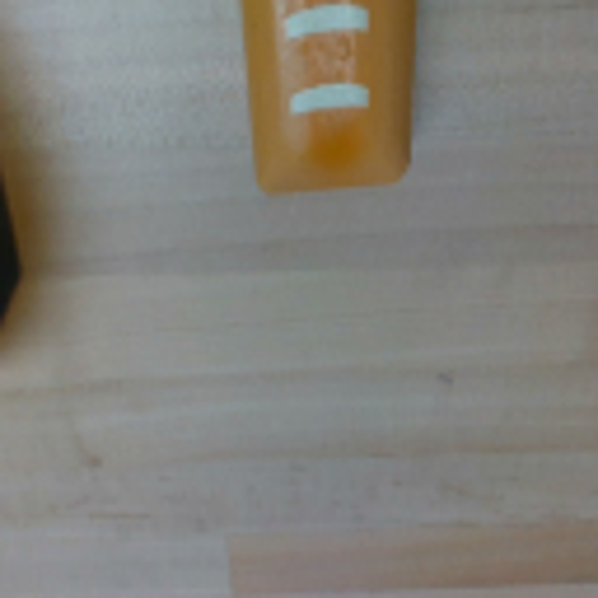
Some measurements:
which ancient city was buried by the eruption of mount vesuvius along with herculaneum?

pompeii

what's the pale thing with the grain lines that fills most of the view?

a wooden surface

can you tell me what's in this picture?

a pale wooden surface seen up close, with the end of an orange object with white stripes at the top and a bit of something dark at the left edge.

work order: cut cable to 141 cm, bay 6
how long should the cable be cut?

the cable should be cut to 141 cm.

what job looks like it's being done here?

can't tell, nothing's clearly being done

camera to the spot at pixel x=516, y=460 distance pls
Answer in centimetres. Round it. Don't use digits.

twenty-four centimetres

